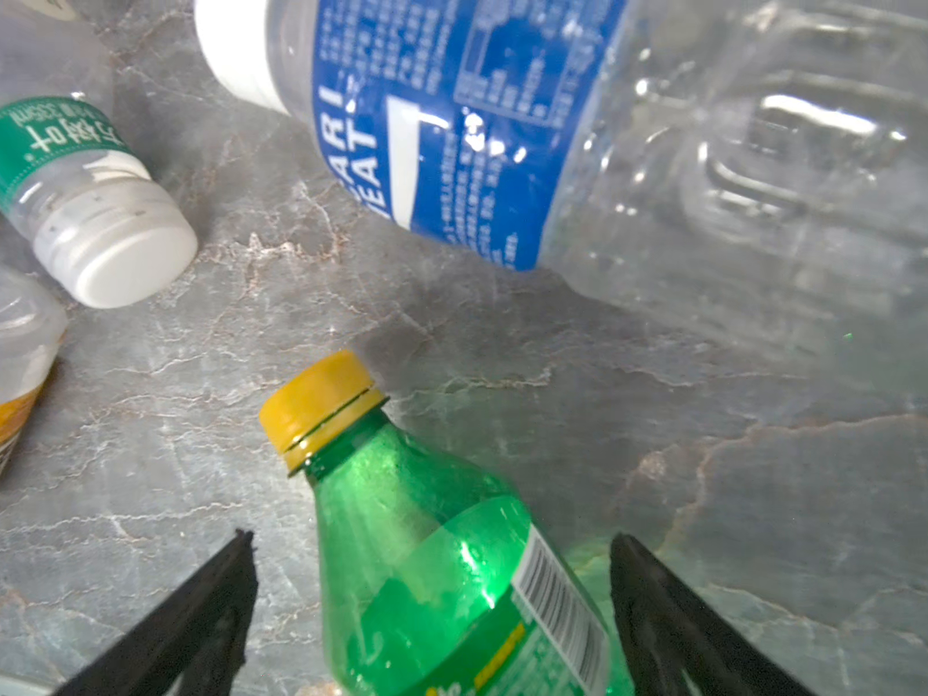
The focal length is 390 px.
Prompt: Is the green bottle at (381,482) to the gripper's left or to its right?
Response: left

